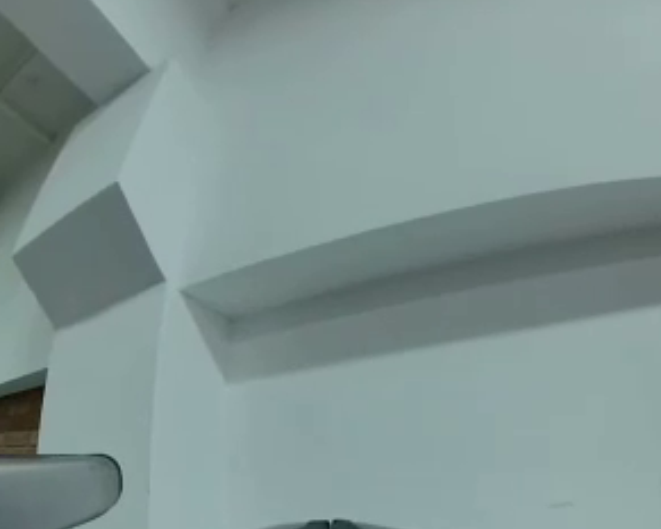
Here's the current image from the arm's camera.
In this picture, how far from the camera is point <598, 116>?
0.517 metres
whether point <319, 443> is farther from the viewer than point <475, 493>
yep
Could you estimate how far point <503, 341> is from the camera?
0.520 metres
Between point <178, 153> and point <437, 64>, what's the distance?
0.598 metres
